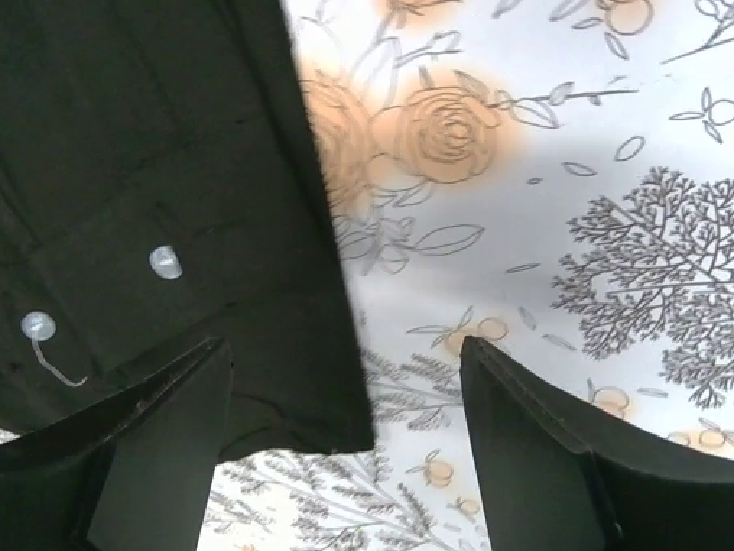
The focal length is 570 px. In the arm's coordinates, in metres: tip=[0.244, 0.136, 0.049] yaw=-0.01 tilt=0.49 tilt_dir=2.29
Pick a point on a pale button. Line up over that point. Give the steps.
Pale button: pixel (165, 262)
Spot straight below the gripper: (385, 284)
Error right in the image ~ -0.077 m
Error up in the image ~ -0.003 m
Image right, in the arm's axes = (cos(yaw), sin(yaw)) = (cos(-0.01), sin(-0.01)) = (1.000, -0.010)
Image up, in the arm's axes = (-sin(yaw), cos(yaw)) = (0.010, 1.000)
Move = error right * image right + error up * image up = -0.077 * (1.000, -0.010) + (-0.003) * (0.010, 1.000) = (-0.077, -0.002) m
Goal = tip + move = (0.244, 0.136) + (-0.077, -0.002) = (0.167, 0.134) m
Length of the move = sqrt((-0.077)**2 + (-0.002)**2) = 0.077 m
Lined up already (within 0.02 m)? 0.077 >= 0.02, so no
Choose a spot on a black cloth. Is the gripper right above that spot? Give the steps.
Black cloth: pixel (94, 100)
Spot straight below the gripper: (385, 284)
Error right in the image ~ -0.092 m
Error up in the image ~ 0.052 m
Image right, in the arm's axes = (cos(yaw), sin(yaw)) = (cos(-0.01), sin(-0.01)) = (1.000, -0.010)
Image up, in the arm's axes = (-sin(yaw), cos(yaw)) = (0.010, 1.000)
Move = error right * image right + error up * image up = -0.092 * (1.000, -0.010) + 0.052 * (0.010, 1.000) = (-0.091, 0.053) m
Goal = tip + move = (0.244, 0.136) + (-0.091, 0.053) = (0.153, 0.189) m
Length of the move = sqrt((-0.091)**2 + 0.053**2) = 0.105 m
Lined up (within 0.02 m)? 0.105 >= 0.02, so no
